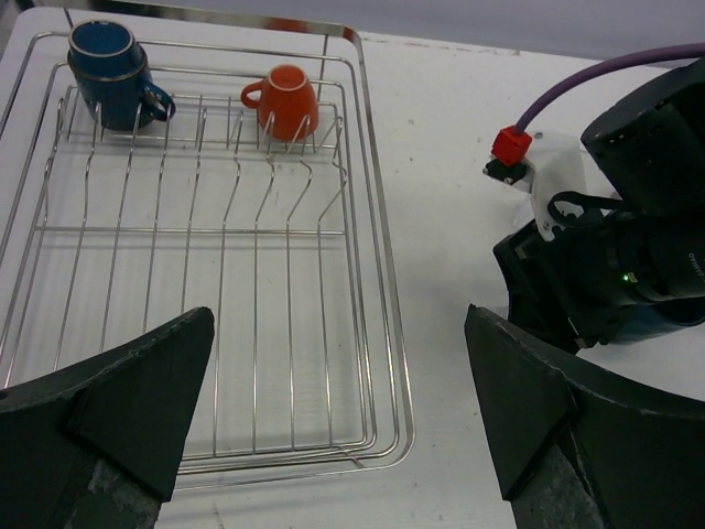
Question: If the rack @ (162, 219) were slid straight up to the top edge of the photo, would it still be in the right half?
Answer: no

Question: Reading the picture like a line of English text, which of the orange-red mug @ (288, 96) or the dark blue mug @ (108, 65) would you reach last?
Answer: the orange-red mug

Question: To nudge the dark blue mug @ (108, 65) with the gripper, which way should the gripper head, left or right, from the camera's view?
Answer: left

